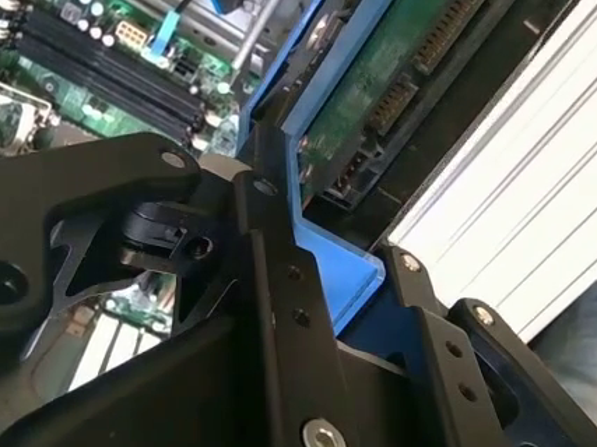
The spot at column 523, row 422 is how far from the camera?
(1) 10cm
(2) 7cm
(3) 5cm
(1) 10cm

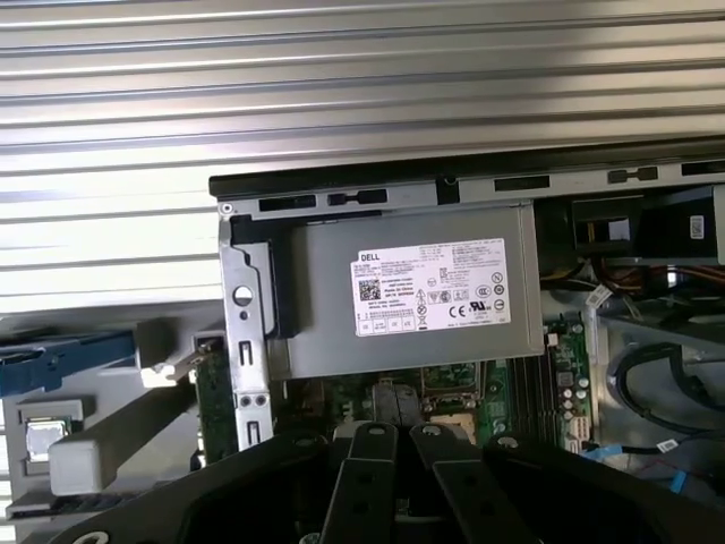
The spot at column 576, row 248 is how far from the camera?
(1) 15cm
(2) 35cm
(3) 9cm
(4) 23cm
(4) 23cm

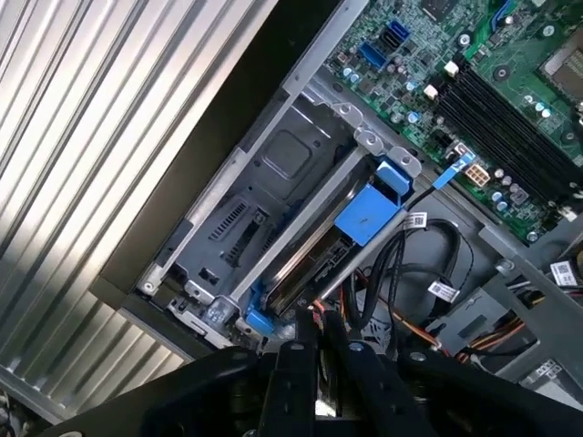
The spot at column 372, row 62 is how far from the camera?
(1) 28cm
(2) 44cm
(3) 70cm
(1) 28cm

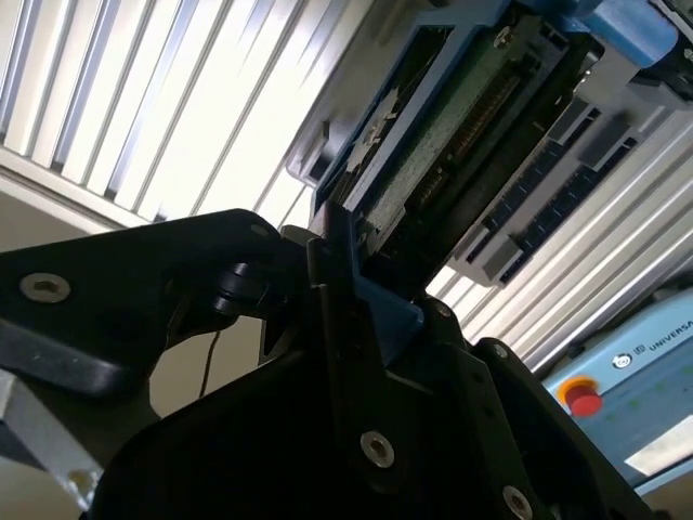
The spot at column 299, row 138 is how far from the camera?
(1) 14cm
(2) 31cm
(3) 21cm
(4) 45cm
(2) 31cm

